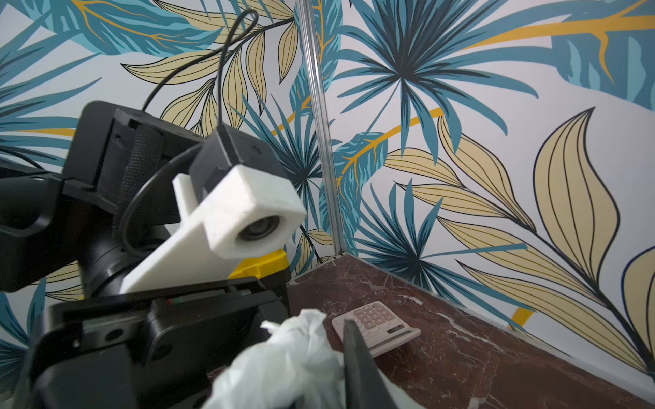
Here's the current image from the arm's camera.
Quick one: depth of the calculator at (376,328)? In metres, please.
approximately 0.428 m
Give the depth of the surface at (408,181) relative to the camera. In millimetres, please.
approximately 553 mm
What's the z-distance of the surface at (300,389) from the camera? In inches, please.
approximately 2.6 in
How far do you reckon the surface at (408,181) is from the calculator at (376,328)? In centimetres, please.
approximately 31.1 cm
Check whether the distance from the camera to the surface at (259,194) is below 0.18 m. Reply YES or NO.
YES
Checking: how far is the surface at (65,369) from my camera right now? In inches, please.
approximately 2.8 in
